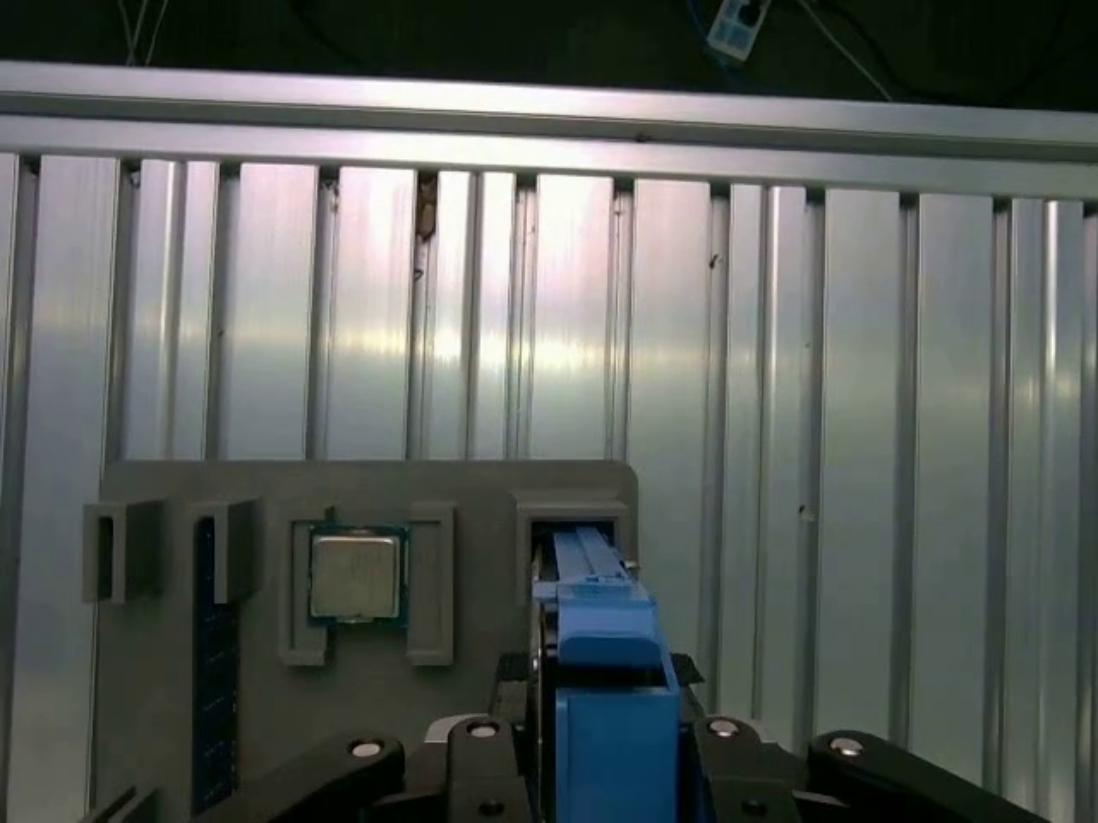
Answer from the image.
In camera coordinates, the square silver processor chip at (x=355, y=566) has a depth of 0.249 m.
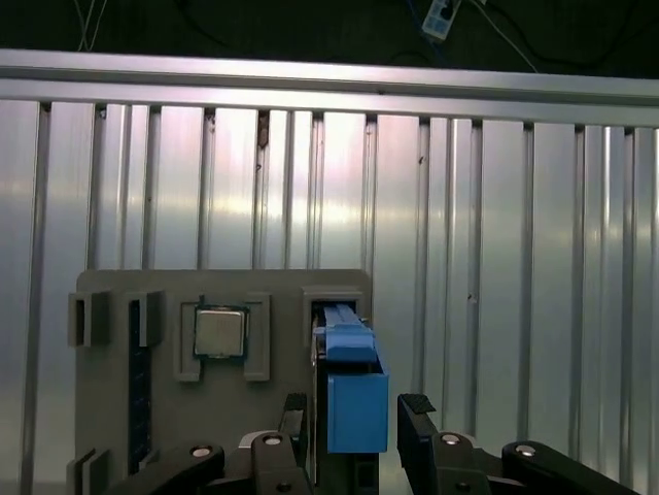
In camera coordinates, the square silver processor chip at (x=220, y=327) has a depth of 0.274 m.
